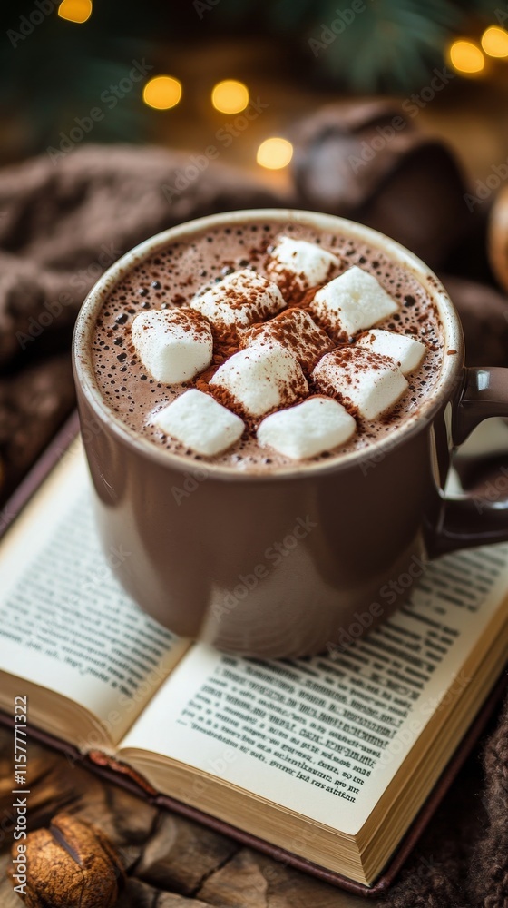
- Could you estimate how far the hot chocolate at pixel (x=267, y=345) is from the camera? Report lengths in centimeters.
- 32.2 cm.
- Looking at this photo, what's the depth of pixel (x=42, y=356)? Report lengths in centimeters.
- 44.0 cm.
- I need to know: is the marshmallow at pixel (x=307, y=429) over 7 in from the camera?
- Yes.
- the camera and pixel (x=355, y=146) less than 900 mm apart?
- Yes.
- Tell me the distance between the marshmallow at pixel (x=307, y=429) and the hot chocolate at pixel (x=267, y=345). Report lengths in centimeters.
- 2.4 cm.
